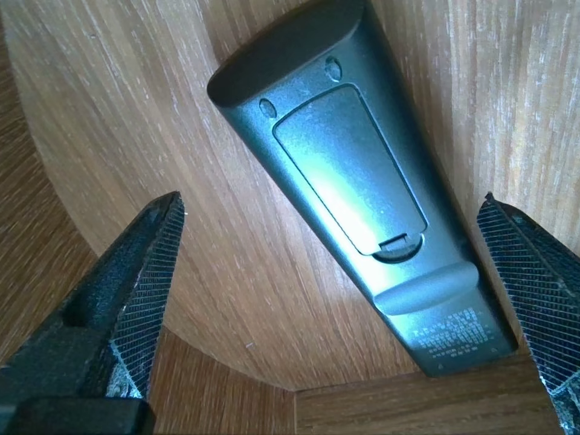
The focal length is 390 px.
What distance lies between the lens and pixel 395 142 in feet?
0.347

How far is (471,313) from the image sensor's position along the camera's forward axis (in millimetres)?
153

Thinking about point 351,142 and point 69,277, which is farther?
point 69,277

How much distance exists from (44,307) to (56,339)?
0.275 feet

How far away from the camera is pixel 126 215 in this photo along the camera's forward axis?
0.514 ft

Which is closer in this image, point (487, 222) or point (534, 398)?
point (487, 222)

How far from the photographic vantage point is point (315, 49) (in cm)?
9.1

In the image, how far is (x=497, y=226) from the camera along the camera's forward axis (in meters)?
0.099

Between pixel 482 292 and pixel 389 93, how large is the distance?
9.0 cm

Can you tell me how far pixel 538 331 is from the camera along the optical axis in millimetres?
84

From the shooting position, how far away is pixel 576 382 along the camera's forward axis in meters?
0.072

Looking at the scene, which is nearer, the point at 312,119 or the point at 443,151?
the point at 312,119

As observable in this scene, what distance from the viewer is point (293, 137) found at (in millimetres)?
104

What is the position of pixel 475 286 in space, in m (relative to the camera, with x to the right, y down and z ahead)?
(0.069, 0.026, 0.143)

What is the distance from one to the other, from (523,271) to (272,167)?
0.226 ft

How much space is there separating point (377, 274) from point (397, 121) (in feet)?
0.195

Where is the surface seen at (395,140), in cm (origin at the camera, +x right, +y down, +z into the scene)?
(2.8, -2.1, 10.5)

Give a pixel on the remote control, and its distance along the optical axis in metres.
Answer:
[359,182], 0.113 metres
